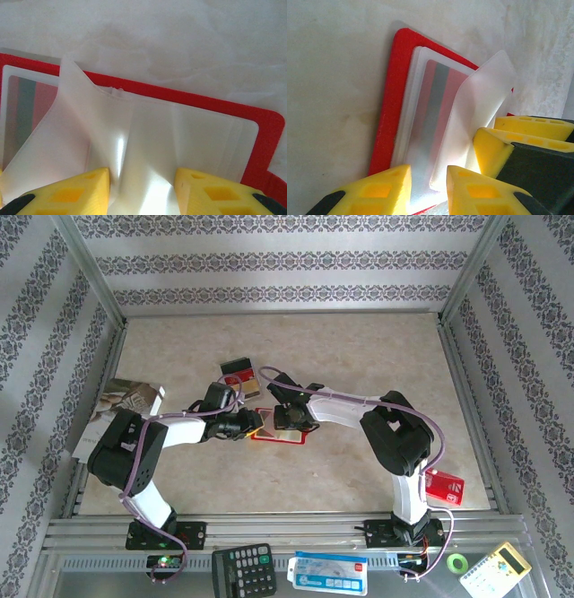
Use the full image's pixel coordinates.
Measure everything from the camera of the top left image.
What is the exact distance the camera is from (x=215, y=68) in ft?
0.28

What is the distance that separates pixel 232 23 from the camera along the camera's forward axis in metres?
0.08

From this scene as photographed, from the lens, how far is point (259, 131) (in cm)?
8.3

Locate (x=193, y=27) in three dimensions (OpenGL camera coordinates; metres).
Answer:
(0.024, 0.039, -0.083)

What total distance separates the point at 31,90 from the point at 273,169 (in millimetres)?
133

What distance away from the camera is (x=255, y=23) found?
3.09 inches

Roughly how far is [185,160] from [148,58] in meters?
0.05

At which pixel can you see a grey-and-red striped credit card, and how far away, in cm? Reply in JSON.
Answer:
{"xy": [27, 103], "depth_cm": 9.7}

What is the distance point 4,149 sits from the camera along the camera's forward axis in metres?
0.11

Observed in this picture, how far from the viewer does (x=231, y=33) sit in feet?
0.27

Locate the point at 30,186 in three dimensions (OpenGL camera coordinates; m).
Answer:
(-0.068, -0.046, -0.104)

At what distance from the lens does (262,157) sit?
84 millimetres

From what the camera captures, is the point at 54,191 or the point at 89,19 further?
the point at 89,19

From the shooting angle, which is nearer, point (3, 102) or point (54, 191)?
point (54, 191)

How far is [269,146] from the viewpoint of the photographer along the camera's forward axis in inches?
3.27

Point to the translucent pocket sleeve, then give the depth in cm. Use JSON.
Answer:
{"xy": [112, 130], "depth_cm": 8.9}

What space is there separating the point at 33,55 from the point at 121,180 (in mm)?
86

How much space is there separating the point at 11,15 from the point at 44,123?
6.4 centimetres
